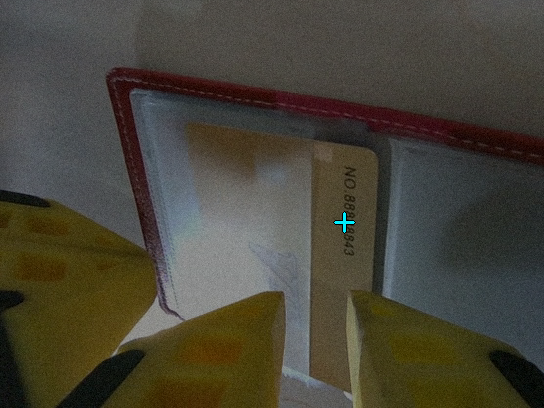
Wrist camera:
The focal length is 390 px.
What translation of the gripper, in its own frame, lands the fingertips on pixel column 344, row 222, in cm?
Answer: Right: 0.7cm / up: 1.8cm / forward: 1.2cm
